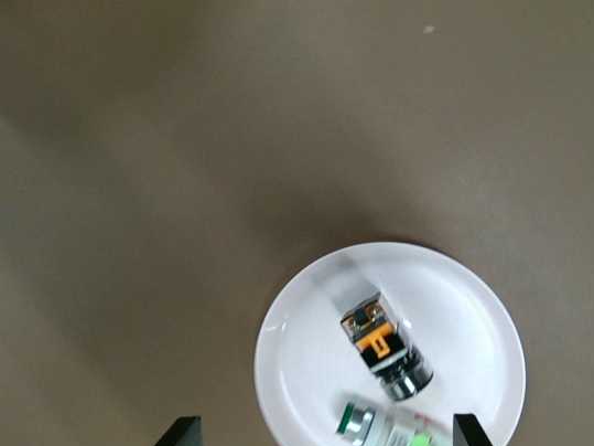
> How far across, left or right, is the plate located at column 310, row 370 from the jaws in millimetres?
For the plate: 20 millimeters to the left.
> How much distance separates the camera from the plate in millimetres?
Around 309 millimeters.
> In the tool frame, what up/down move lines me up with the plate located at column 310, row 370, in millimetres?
The gripper should go 32 millimeters down.
